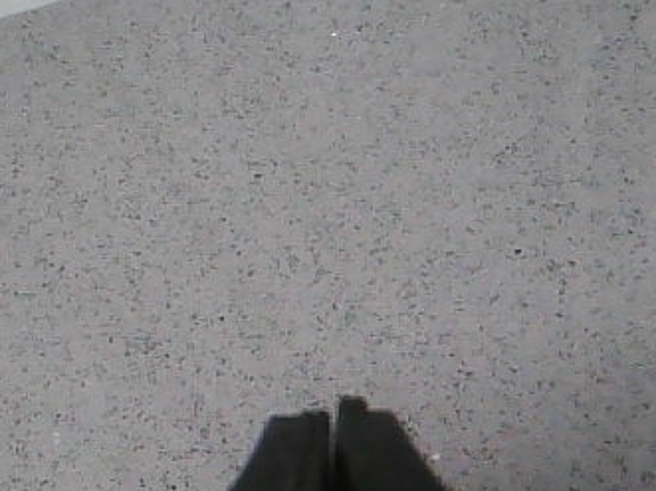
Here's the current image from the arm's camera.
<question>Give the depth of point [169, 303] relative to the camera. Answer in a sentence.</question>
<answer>From where the picture was taken, point [169, 303] is about 479 mm away.</answer>
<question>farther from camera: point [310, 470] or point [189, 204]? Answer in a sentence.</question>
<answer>Given point [310, 470] and point [189, 204], the farther one from the lens is point [189, 204].</answer>
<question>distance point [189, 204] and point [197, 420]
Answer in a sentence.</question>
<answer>Taking depth into account, point [189, 204] and point [197, 420] are 116 mm apart.</answer>
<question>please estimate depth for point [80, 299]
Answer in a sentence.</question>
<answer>Relative to the camera, point [80, 299] sits at a depth of 494 mm.</answer>
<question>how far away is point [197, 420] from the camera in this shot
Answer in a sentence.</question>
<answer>In this image, the depth of point [197, 420] is roughly 447 mm.</answer>
